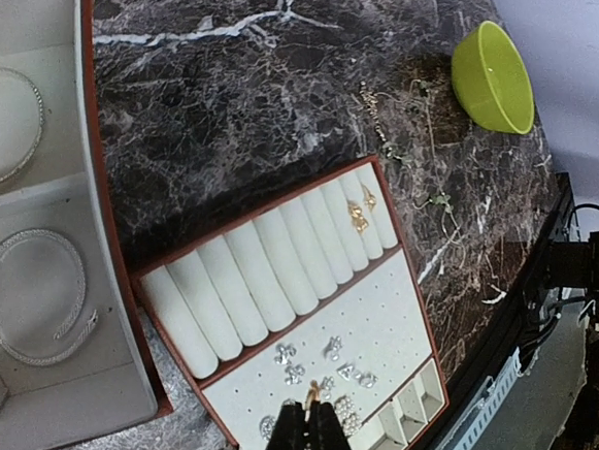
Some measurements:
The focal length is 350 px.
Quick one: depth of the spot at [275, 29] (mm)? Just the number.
203
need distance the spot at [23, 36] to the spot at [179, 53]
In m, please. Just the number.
0.086
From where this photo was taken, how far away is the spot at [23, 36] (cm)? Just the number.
11.0
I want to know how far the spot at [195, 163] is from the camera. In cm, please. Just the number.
17.6
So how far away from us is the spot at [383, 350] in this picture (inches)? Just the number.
8.3
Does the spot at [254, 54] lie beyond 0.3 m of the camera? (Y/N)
N
